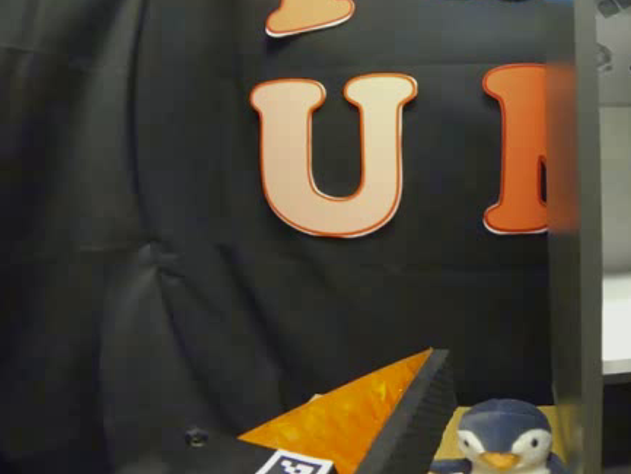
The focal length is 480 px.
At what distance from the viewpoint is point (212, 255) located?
959mm

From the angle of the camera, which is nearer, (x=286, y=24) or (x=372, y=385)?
(x=372, y=385)

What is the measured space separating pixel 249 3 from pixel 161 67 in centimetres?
24.7

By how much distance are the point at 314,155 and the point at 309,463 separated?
29.44 inches

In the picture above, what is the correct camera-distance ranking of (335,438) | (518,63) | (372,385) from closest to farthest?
(335,438) → (372,385) → (518,63)

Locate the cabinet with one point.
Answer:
[571,92]

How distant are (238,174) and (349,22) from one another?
1.233 ft

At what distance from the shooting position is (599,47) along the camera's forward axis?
1.516 ft

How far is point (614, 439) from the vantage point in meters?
0.418

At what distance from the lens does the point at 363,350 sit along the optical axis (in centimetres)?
85.9

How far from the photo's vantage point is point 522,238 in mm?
684

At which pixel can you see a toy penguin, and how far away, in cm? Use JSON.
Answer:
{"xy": [504, 470], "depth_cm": 40.1}

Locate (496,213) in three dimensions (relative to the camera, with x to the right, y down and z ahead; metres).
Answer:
(0.280, -0.039, 0.685)

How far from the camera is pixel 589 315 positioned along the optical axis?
0.870ft

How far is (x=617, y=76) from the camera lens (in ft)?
1.510

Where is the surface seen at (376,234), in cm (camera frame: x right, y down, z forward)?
(10.4, -0.7, 78.9)

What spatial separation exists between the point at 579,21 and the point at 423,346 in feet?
2.260

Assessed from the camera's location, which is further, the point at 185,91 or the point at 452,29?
the point at 185,91

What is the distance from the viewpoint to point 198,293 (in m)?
0.968
